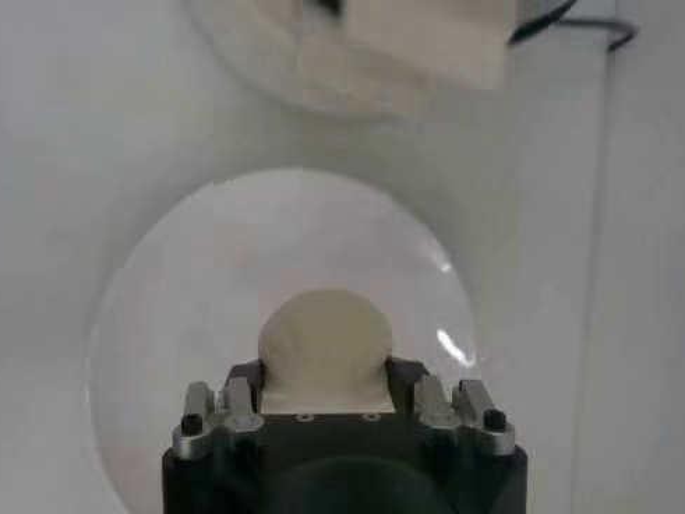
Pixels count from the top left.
(1) farther from camera: the surface at (x=677, y=285) or the surface at (x=116, y=495)?
Solution: The surface at (x=677, y=285)
(2) How far off is the surface at (x=88, y=321) from whoever took this picture in centimeters?
Solution: 32.0 centimeters
(3) For this image, determine the depth of the surface at (x=62, y=401). Report lengths in centimeters.
Solution: 31.1 centimeters
(4) Between the surface at (x=472, y=291) and the surface at (x=62, y=401), what's the distance in centimeters?
Solution: 35.5 centimeters
(5) distance camera the surface at (x=258, y=179)
Report lengths in centimeters.
Solution: 34.0 centimeters
(6) Distance of the surface at (x=472, y=291) from the lens in centimeters?
Solution: 44.1 centimeters
(7) Please tell me the depth of the surface at (x=360, y=282) as seen from the camera. Report lengths in centimeters.
Solution: 39.2 centimeters
